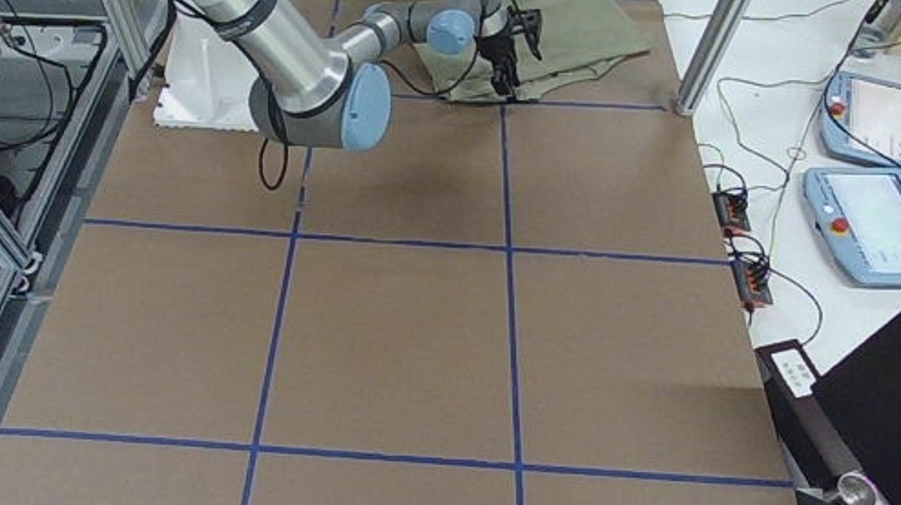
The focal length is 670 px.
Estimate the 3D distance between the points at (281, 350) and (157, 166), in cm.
50.2
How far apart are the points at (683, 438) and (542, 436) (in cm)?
21.5
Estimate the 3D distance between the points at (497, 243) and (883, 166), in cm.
91.9
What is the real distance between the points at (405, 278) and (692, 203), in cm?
58.5
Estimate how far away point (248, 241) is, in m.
1.25
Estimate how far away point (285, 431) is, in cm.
104.0
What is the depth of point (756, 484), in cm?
99.0
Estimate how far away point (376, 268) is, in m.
1.22
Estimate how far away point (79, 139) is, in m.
2.45
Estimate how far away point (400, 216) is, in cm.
128.5
